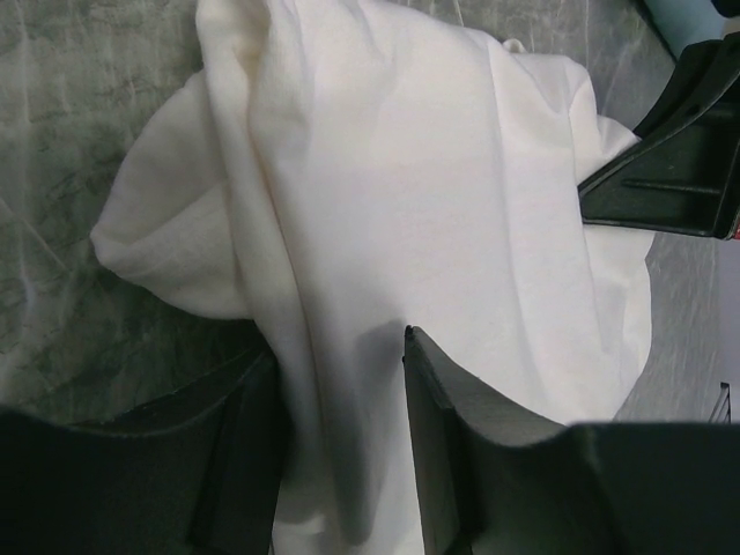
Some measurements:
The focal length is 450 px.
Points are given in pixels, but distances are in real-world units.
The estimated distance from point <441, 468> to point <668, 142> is 23.9 cm.
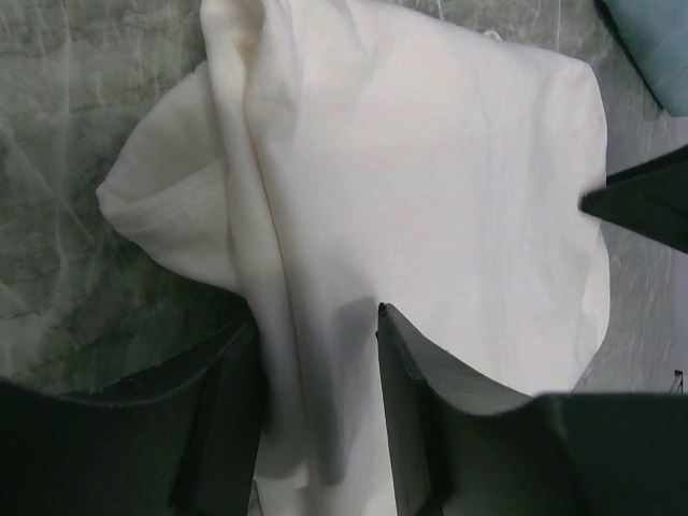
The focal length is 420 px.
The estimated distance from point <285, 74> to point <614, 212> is 24.8 cm.
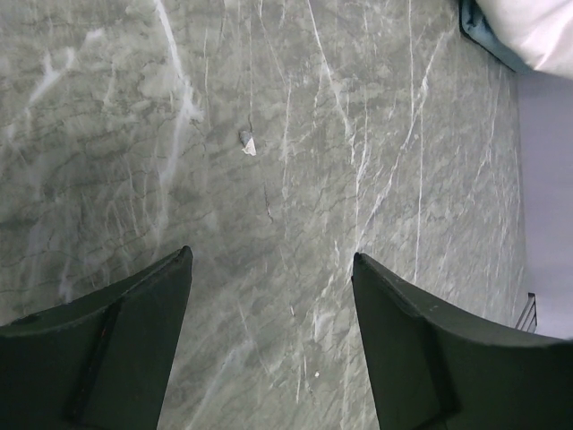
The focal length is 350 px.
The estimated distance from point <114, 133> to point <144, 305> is 8.1 cm.
